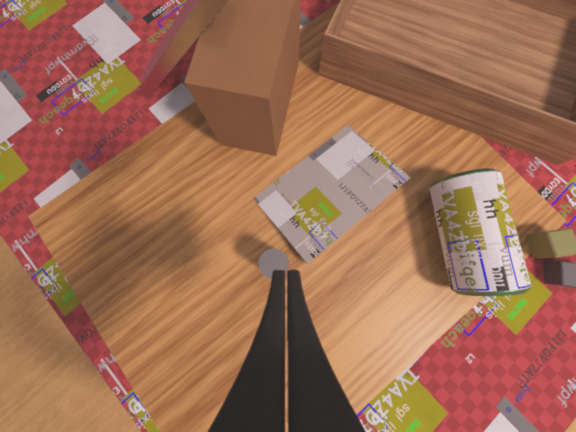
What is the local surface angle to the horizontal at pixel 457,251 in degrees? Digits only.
69
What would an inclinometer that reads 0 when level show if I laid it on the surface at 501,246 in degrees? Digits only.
4
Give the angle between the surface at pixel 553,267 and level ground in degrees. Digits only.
90
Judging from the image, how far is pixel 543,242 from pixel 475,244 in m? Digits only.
0.110
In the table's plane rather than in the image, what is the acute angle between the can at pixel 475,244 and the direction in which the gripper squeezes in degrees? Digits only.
85
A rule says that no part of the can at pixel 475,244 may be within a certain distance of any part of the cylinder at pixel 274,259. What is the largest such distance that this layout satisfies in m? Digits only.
0.168
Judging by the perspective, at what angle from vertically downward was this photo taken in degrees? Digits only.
11
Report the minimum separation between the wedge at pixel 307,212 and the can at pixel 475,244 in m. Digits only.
0.024
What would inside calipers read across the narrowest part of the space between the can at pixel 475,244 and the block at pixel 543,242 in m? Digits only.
0.048
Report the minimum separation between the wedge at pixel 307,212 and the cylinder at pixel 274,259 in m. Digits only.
0.013
